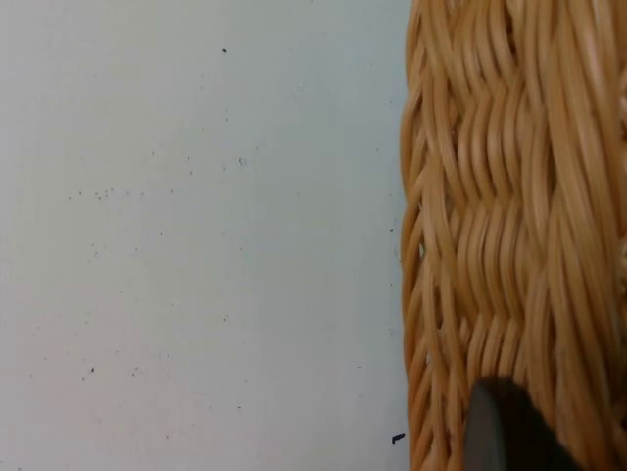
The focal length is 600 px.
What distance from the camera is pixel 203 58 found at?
0.242 meters

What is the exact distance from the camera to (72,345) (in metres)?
0.210

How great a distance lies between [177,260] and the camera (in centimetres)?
23.3

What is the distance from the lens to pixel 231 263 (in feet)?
0.806

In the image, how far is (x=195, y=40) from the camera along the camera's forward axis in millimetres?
240

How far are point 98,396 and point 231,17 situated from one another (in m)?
0.158

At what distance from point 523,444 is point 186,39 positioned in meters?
0.202

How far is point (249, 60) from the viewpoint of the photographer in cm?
24.4

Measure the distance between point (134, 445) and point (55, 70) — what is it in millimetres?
136

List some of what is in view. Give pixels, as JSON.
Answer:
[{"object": "woven outer wall", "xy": [508, 215]}]

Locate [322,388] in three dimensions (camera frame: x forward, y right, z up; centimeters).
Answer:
(25.7, 0.2, -6.1)

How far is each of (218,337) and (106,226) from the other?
62mm

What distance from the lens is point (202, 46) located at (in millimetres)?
242

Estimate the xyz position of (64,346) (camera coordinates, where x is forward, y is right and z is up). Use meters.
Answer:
(0.208, -0.087, -0.035)

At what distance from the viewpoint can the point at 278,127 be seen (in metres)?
0.251
